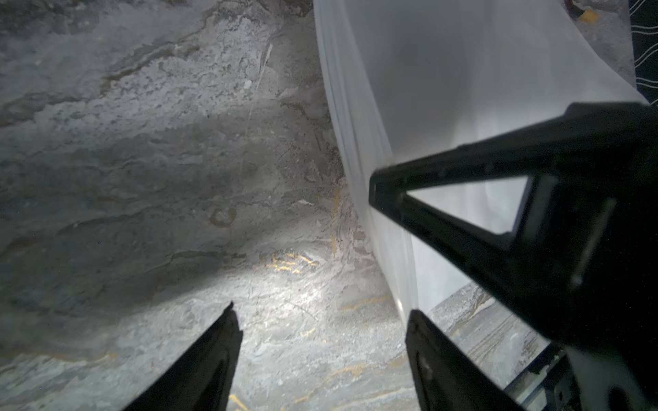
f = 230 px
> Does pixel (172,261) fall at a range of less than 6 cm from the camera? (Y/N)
N
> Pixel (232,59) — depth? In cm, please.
~13.6 cm
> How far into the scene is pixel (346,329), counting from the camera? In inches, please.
~6.6 in
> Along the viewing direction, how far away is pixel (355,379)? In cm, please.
~17.1 cm
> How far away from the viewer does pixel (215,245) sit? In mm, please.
~133 mm
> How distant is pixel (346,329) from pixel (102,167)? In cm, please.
~17.2 cm
